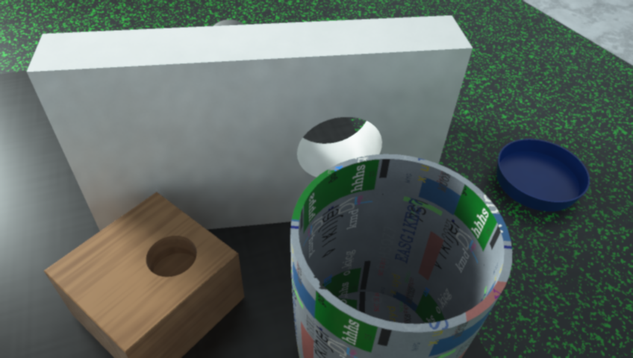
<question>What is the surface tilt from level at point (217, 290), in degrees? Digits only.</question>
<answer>90</answer>
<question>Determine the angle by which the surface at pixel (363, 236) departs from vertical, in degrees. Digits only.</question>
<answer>2</answer>
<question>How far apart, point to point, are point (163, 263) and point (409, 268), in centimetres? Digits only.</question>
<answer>13.8</answer>
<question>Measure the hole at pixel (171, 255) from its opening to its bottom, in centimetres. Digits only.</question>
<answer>1.7</answer>
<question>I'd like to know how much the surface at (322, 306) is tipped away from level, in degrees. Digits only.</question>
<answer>90</answer>
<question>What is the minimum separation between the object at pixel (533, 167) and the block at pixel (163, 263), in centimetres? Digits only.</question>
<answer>20.4</answer>
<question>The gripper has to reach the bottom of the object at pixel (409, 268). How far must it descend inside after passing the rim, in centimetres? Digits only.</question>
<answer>10.8</answer>
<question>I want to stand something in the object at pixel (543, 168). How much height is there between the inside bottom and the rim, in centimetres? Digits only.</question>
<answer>1.0</answer>
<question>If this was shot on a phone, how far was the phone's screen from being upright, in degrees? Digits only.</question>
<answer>47</answer>
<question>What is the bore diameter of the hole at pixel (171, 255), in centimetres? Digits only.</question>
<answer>2.7</answer>
